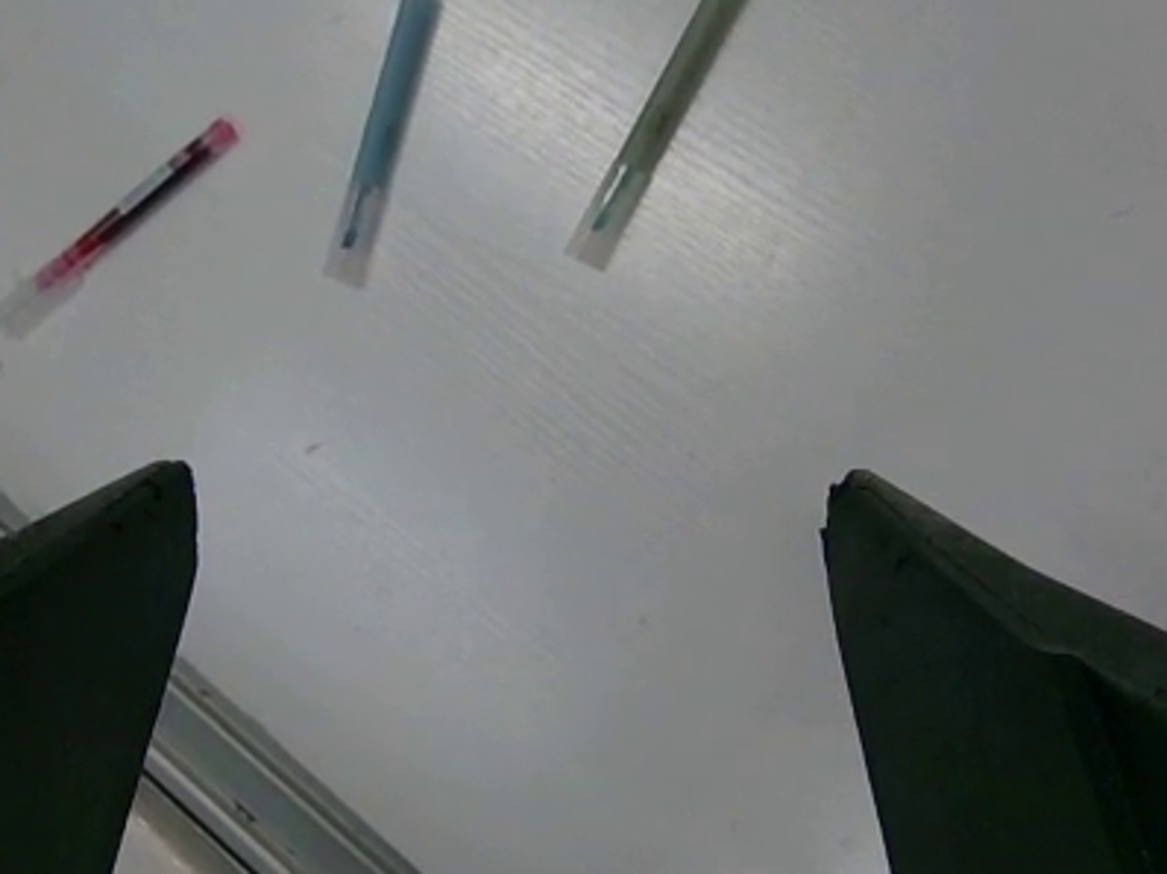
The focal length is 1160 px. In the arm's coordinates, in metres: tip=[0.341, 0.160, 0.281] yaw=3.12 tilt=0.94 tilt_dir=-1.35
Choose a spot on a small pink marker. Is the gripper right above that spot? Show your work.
Small pink marker: at (33, 300)
Going straight down, the gripper lands at: (776, 422)
Offset right in the image ≈ -0.320 m
Offset up in the image ≈ 0.047 m
Image right, in the arm's axes = (cos(yaw), sin(yaw)) = (cos(3.12), sin(3.12)) = (-1.000, 0.022)
Image up, in the arm's axes = (-sin(yaw), cos(yaw)) = (-0.022, -1.000)
Move = offset right * image right + offset up * image up = -0.320 * (-1.000, 0.022) + 0.047 * (-0.022, -1.000) = (0.319, -0.054) m
Goal = tip + move = (0.341, 0.160) + (0.319, -0.054) = (0.660, 0.106) m
Distance to move = sqrt(0.319^2 + (-0.054)^2) = 0.324 m
Lined up (within 0.02 m)? 0.324 >= 0.02, so no
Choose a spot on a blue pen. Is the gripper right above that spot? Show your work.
Blue pen: at (403, 60)
Going straight down, the gripper lands at: (776, 422)
Offset right in the image ≈ -0.138 m
Offset up in the image ≈ 0.135 m
Image right, in the arm's axes = (cos(yaw), sin(yaw)) = (cos(3.12), sin(3.12)) = (-1.000, 0.022)
Image up, in the arm's axes = (-sin(yaw), cos(yaw)) = (-0.022, -1.000)
Move = offset right * image right + offset up * image up = -0.138 * (-1.000, 0.022) + 0.135 * (-0.022, -1.000) = (0.135, -0.138) m
Goal = tip + move = (0.341, 0.160) + (0.135, -0.138) = (0.476, 0.022) m
Distance to move = sqrt(0.135^2 + (-0.138)^2) = 0.193 m
Lined up (within 0.02 m)? 0.193 >= 0.02, so no
